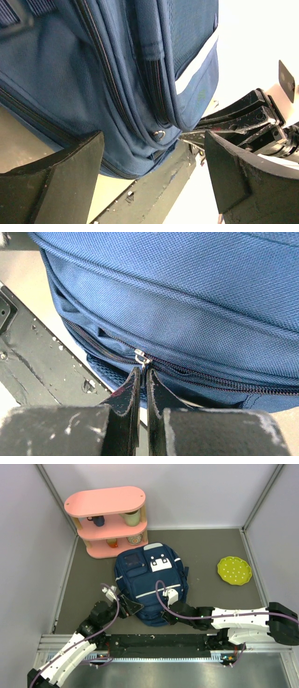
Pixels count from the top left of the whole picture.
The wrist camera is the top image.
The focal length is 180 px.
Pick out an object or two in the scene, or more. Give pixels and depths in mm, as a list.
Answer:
- student bag (70, 70): 109 mm

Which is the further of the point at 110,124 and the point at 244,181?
the point at 110,124

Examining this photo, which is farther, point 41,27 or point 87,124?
point 87,124

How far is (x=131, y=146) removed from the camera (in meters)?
0.144

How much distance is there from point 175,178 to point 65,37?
14.48 inches

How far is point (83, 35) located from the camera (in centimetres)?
9.3

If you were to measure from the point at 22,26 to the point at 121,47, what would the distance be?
0.054 metres

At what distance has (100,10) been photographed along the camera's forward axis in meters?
0.085

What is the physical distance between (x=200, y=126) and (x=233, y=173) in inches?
6.50

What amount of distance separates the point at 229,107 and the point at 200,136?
0.057m

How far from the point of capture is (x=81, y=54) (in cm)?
10.4

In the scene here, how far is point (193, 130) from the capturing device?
253mm

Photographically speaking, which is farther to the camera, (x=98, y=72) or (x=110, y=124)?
(x=110, y=124)

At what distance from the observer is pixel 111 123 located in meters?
0.128

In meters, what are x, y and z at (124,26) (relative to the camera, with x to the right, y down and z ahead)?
(-0.015, -0.046, 0.097)

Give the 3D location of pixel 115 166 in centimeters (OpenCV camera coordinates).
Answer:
(-3.1, 4.7, 15.7)

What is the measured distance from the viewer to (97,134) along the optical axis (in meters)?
0.134

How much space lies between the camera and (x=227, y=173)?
9.9cm
